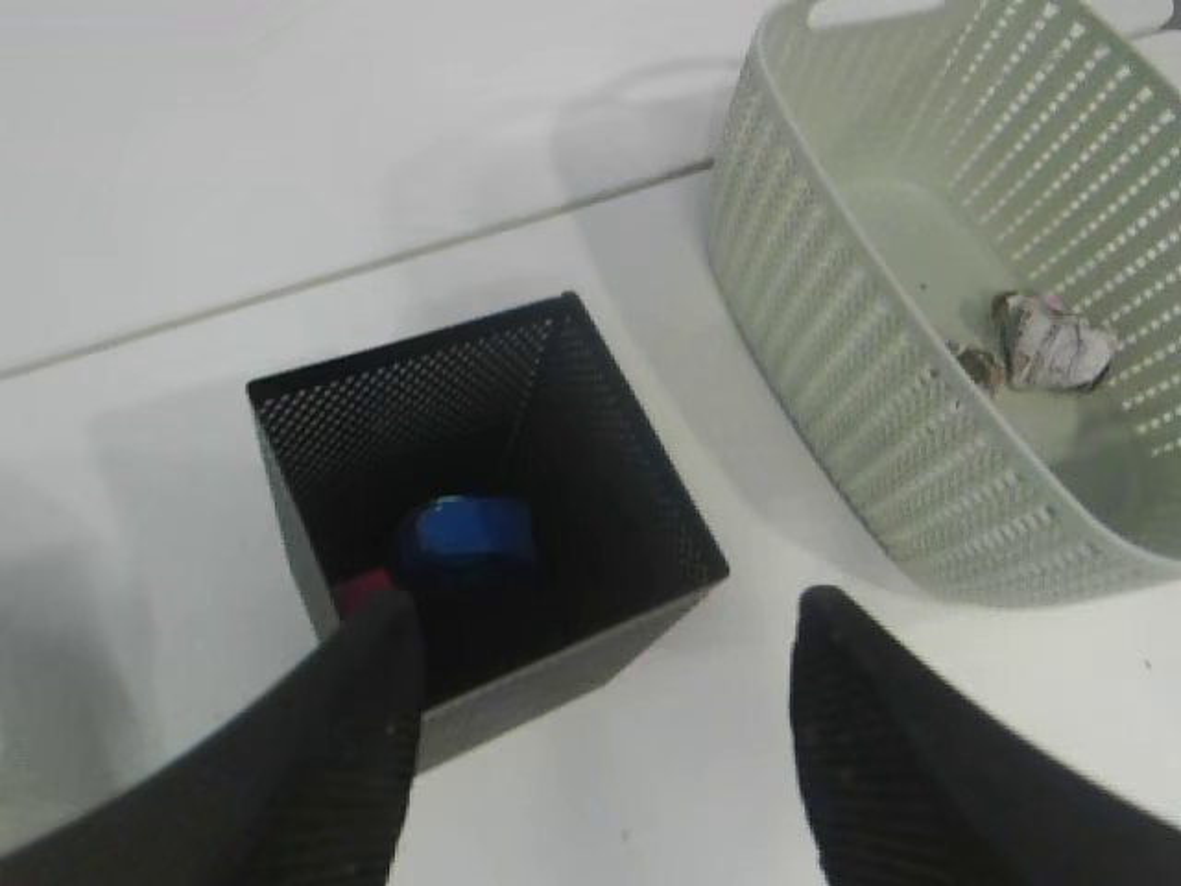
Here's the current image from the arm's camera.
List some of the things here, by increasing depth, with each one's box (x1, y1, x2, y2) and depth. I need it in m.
black mesh bin: [247, 293, 729, 766], 0.226 m
blue object: [397, 497, 537, 585], 0.233 m
crumpled paper: [993, 292, 1118, 391], 0.338 m
green plastic basket: [709, 0, 1181, 605], 0.387 m

